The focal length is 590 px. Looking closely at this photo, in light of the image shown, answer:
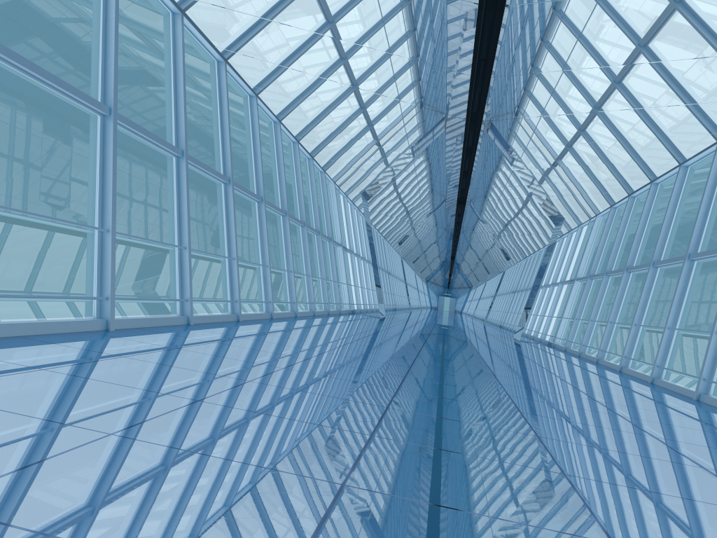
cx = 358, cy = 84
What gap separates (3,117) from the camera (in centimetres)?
4256

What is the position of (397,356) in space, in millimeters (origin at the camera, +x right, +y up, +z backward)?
(519, -3629, -7911)

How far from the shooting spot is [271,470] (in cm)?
237

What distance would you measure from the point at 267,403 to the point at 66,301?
119 ft

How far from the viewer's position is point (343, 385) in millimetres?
4766

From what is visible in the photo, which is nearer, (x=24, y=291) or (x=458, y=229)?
(x=458, y=229)

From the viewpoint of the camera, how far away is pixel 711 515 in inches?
107

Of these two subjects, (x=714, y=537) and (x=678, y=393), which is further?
(x=678, y=393)

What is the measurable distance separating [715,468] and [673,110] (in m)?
6.55

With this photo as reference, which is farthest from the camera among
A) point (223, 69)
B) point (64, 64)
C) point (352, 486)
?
point (64, 64)

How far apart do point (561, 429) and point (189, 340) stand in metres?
3.65

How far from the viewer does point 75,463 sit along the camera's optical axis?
6.92 ft

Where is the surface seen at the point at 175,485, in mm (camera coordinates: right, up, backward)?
(-633, -1387, -2048)

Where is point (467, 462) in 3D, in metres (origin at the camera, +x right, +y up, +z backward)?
(0.55, -1.90, -2.97)

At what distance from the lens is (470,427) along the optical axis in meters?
3.88

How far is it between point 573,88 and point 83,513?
7.61 metres

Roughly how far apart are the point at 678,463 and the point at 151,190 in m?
33.3

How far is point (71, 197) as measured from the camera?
37.3 metres

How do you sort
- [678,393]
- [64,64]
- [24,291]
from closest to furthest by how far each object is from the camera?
[678,393] < [24,291] < [64,64]

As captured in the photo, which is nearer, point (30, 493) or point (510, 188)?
point (30, 493)

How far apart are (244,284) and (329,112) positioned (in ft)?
55.1

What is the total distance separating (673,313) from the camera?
34.6ft

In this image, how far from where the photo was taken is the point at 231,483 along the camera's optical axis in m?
2.15
